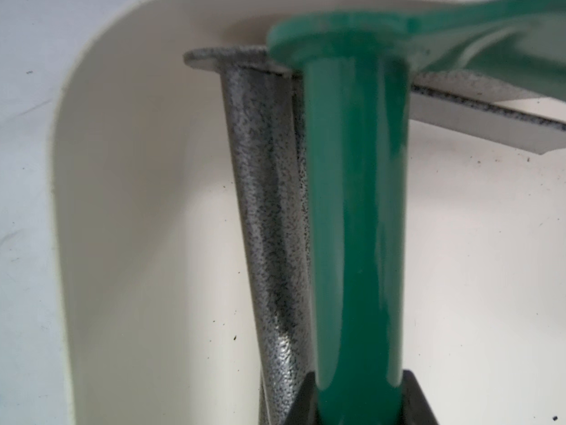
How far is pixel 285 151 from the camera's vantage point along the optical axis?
0.104 meters

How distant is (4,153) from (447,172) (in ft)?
0.741

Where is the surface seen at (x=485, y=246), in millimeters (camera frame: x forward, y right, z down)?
(143, 106, 17)

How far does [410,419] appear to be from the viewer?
0.067m

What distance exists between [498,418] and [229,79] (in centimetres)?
21.2

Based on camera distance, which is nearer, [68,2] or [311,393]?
[311,393]

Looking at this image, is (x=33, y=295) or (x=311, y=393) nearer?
(x=311, y=393)

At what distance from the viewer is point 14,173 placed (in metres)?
0.190

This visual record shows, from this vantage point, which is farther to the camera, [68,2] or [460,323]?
[68,2]

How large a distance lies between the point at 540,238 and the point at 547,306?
37 millimetres

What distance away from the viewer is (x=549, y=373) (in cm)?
14.5

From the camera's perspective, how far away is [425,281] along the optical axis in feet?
0.497

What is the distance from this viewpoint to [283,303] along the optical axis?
0.115 metres

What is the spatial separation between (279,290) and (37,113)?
15.6 cm

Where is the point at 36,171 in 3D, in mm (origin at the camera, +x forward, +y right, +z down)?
(188, -123, -20)

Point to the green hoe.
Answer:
(353, 221)

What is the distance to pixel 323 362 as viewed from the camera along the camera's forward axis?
65 mm

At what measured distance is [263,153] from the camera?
10.2cm
